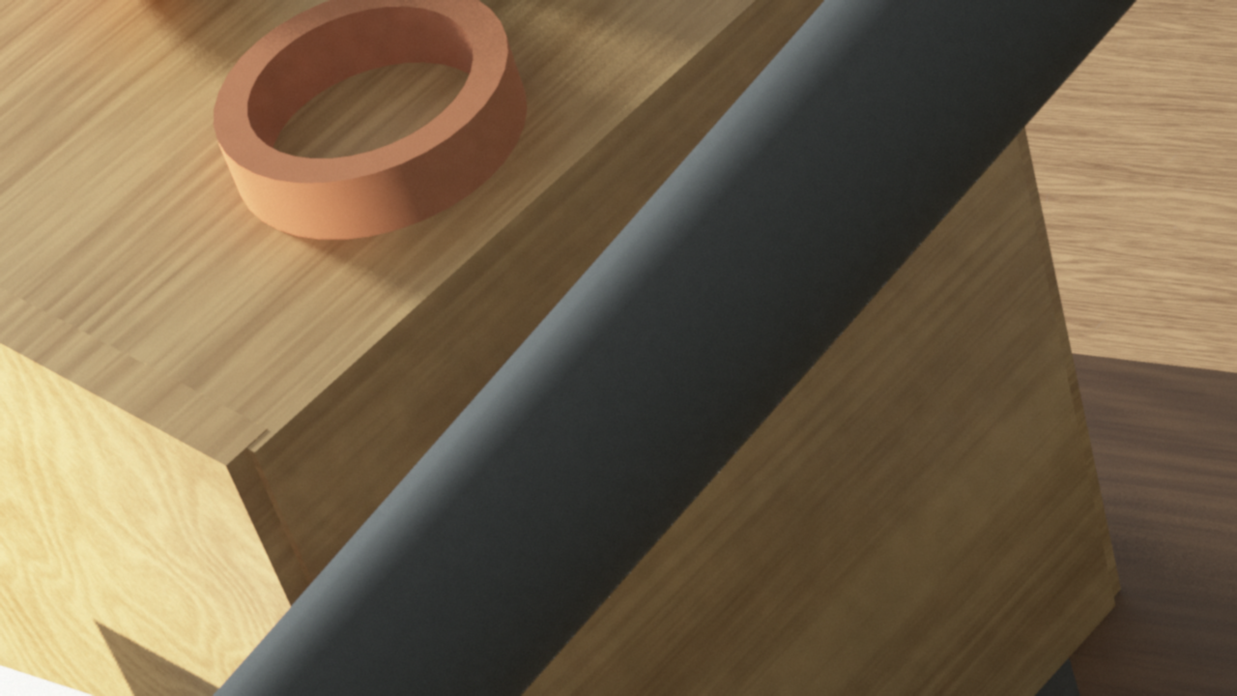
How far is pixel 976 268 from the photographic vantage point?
1220 millimetres

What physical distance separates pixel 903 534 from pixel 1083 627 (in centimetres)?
16.0

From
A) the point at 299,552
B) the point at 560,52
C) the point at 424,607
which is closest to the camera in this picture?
the point at 424,607

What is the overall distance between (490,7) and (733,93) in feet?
0.298

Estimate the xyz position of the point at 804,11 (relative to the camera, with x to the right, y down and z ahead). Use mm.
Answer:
(62, -113, 1093)

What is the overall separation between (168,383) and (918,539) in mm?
363

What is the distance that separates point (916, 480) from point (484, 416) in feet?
1.952

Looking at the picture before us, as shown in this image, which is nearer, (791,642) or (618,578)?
(618,578)

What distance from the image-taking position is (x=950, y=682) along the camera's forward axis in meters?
1.306

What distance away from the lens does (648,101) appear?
1049 millimetres

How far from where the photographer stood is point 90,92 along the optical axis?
44.35 inches

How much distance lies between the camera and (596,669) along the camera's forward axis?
1.131 meters

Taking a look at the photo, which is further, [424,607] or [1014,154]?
[1014,154]

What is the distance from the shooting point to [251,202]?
3.439 ft

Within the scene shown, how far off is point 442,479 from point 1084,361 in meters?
0.872

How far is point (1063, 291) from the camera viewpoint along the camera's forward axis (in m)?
2.726

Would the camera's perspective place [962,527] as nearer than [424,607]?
No

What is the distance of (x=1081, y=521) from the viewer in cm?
134.0

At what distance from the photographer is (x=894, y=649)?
1267 mm

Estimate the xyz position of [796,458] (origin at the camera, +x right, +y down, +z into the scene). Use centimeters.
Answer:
(6.4, 4.0, 117.6)

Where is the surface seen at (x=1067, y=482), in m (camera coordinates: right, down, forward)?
(0.182, 0.055, 1.321)

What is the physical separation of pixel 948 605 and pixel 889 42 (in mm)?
661

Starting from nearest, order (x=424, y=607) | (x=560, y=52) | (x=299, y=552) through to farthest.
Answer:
(x=424, y=607) → (x=299, y=552) → (x=560, y=52)
